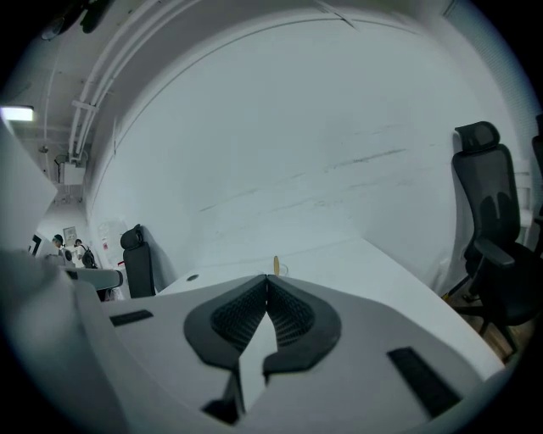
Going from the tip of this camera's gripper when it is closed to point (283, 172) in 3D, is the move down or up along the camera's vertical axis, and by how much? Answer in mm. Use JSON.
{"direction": "up", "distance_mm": 224}

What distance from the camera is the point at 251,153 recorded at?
0.525m

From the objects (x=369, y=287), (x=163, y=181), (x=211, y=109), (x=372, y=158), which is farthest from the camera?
(x=163, y=181)

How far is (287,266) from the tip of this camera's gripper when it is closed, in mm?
382

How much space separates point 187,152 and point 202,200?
0.295m

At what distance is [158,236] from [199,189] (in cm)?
54.5

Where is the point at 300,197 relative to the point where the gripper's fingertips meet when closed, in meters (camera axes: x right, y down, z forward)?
(0.127, -0.119, 0.403)

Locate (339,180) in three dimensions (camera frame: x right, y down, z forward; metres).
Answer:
(0.273, -0.136, 0.467)

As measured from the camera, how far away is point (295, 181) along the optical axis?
505 millimetres

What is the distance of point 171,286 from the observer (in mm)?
481

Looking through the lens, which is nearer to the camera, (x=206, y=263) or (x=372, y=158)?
(x=372, y=158)

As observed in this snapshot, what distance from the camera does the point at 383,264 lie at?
275mm

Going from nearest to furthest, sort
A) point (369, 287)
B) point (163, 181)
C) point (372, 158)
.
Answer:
1. point (369, 287)
2. point (372, 158)
3. point (163, 181)

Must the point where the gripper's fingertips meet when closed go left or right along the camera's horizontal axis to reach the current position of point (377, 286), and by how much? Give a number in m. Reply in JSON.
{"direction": "right", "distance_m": 0.251}

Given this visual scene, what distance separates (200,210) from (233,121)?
47.3 centimetres

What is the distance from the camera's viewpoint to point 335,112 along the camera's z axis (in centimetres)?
42.5

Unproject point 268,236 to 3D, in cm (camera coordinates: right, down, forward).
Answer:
(-1.2, 9.7, 55.9)

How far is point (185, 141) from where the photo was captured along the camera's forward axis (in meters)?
0.588

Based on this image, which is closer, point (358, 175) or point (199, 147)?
point (358, 175)

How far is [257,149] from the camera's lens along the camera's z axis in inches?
20.37

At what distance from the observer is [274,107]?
474mm

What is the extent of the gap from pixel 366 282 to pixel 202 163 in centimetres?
79.6

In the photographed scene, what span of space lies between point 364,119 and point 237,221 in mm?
733

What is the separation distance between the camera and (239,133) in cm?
52.3

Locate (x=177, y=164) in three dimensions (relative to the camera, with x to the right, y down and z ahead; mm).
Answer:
(-538, -284, 617)

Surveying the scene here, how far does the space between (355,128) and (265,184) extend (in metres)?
0.455

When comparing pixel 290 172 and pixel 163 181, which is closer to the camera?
pixel 290 172
